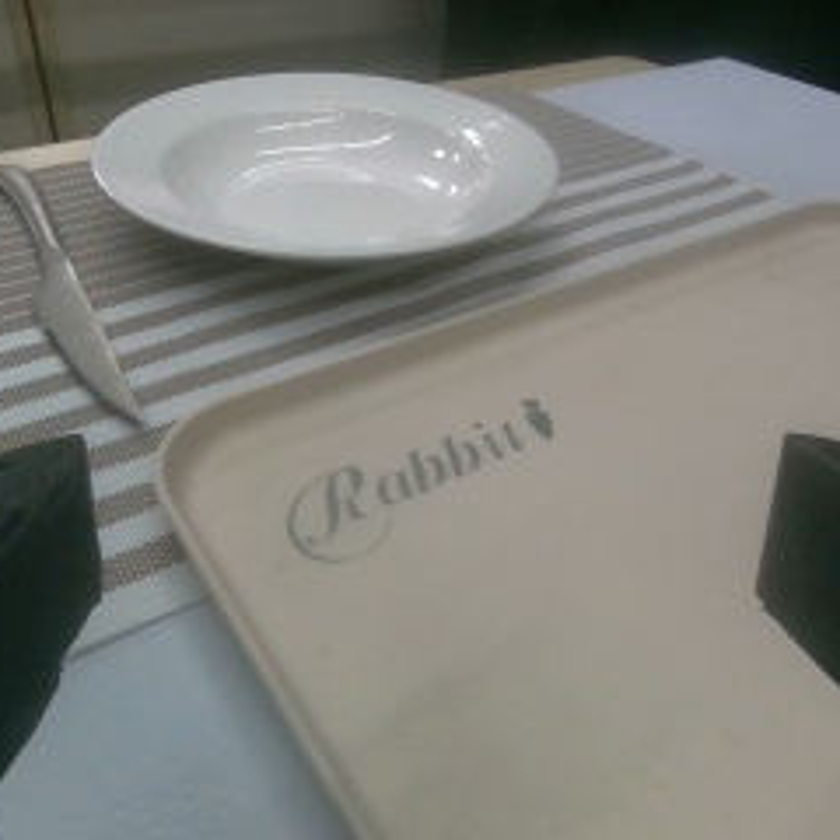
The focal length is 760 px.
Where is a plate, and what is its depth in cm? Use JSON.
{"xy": [320, 166], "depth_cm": 39.9}
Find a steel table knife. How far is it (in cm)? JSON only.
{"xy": [61, 306], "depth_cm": 29.7}
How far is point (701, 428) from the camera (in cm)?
25.6
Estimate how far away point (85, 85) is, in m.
1.37
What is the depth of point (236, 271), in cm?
32.7
